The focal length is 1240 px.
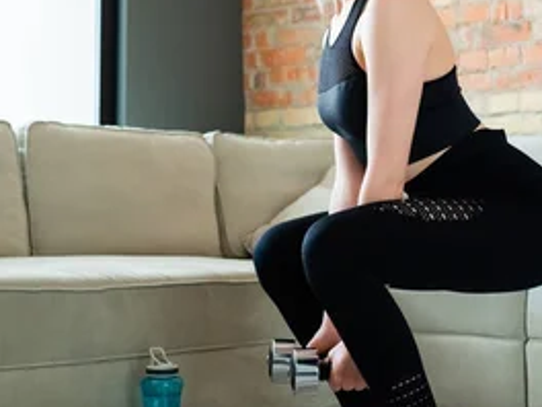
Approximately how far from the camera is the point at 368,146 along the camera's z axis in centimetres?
204

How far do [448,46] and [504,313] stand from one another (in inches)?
43.9

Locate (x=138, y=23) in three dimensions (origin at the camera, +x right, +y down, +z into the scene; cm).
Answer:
(-49, -67, 467)

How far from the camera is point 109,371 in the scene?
8.55 ft

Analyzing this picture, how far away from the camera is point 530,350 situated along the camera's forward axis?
2992 millimetres

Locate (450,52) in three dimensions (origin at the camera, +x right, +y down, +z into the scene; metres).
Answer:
(0.31, -0.26, 2.13)

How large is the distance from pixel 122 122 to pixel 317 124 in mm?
722

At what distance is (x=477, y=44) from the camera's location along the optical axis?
413 centimetres

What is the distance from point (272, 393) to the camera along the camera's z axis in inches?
116

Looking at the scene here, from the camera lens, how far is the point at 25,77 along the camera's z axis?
15.4 ft

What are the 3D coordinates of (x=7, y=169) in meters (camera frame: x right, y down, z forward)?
(-0.67, -0.09, 3.24)

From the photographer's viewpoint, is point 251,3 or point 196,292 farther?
point 251,3

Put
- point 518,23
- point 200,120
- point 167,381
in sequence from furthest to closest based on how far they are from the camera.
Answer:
point 200,120 > point 518,23 > point 167,381

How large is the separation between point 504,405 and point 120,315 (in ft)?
3.31

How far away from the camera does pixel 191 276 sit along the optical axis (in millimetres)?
2785

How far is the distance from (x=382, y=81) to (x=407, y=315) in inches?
51.6

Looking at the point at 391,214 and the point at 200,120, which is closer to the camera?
the point at 391,214

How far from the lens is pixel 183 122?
4.79 metres

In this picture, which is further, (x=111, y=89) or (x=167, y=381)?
(x=111, y=89)

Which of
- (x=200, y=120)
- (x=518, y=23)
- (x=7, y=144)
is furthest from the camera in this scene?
(x=200, y=120)

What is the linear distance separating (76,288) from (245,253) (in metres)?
1.15

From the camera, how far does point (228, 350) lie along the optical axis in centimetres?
285

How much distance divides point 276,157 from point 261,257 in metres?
1.42
